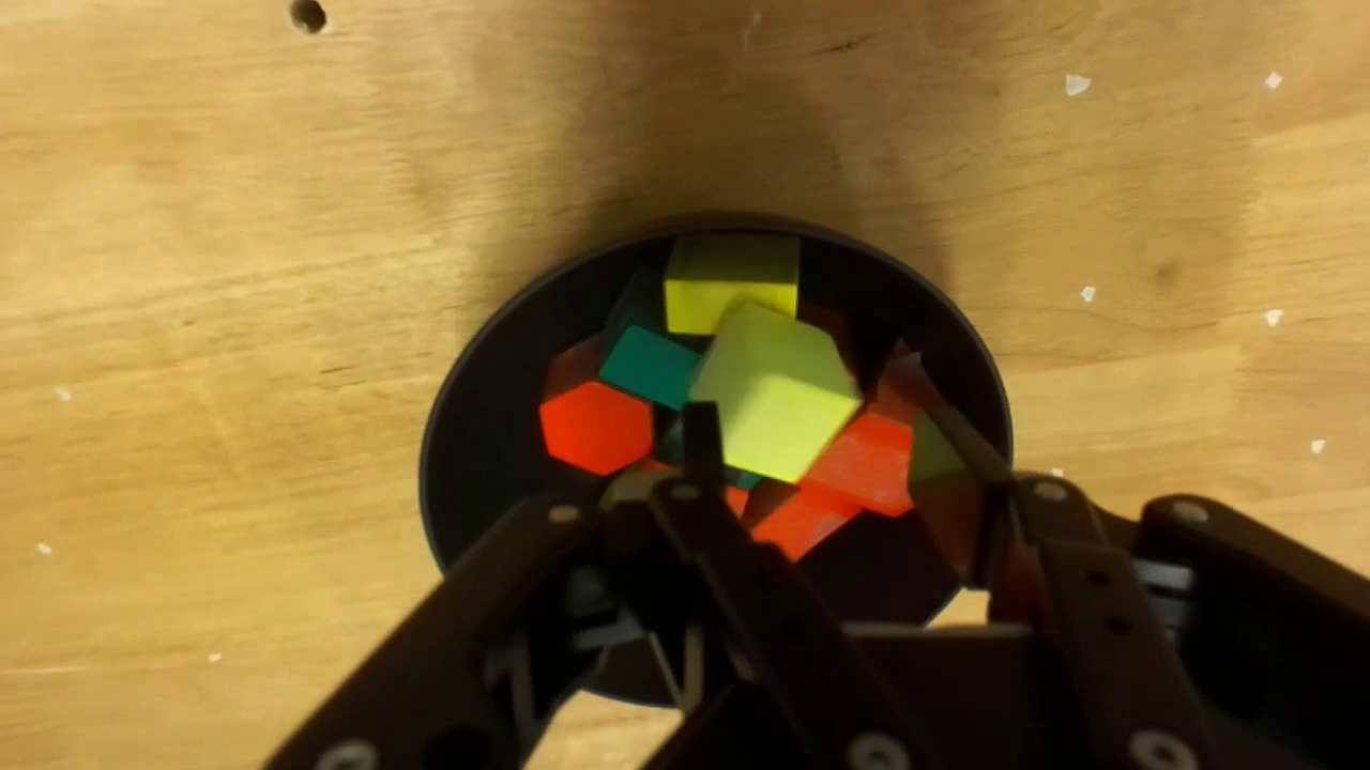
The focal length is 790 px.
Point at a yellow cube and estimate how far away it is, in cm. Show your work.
Pixel: (730, 271)
Opposite edges: (665, 284), (796, 284)
Span in pixels = 796 - 665 = 131 px
True span ~ 3.5 cm
Distance = focal length * true span / span in pixels = 790 * 3.5 / 131 = 21.1 cm
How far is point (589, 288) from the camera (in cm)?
24.5
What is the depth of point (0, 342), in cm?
25.9
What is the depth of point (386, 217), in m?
0.25
